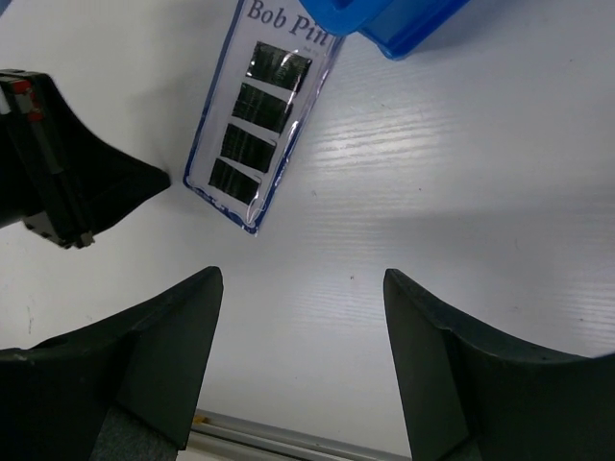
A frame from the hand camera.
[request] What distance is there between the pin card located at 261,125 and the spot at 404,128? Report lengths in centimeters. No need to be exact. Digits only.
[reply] 10
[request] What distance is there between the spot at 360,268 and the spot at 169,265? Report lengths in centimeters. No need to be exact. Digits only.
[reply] 18
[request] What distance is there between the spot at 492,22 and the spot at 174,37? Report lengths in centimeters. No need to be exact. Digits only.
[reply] 22
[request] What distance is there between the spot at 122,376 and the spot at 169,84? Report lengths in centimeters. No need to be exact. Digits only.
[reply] 27
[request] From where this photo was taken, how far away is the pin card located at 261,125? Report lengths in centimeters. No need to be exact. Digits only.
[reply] 26
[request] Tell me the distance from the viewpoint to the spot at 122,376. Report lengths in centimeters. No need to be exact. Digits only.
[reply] 7
